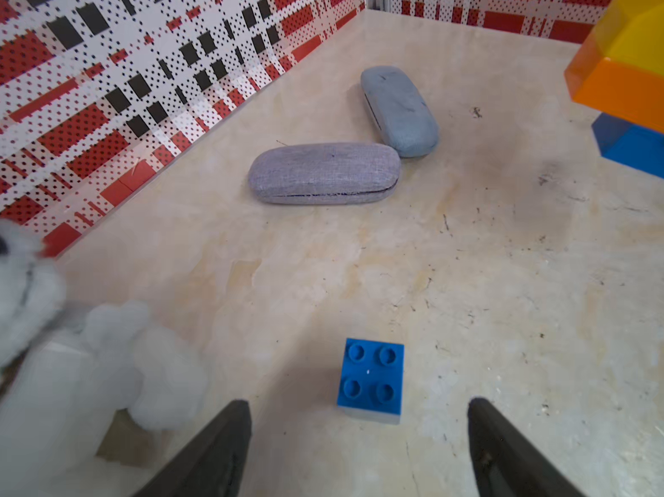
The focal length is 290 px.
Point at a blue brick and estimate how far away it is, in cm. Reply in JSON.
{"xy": [371, 377], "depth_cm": 14.4}
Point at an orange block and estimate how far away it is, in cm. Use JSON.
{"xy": [650, 88], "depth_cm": 12.8}
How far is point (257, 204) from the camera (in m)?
0.32
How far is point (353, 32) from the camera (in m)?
0.51
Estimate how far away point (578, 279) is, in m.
0.24
